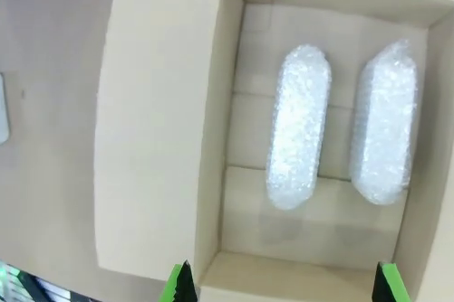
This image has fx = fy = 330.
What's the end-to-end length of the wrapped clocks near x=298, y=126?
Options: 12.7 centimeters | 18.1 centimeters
18.1 centimeters
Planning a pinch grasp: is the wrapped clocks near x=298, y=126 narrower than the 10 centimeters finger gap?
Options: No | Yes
Yes
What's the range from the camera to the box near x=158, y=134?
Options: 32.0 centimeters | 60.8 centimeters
32.0 centimeters
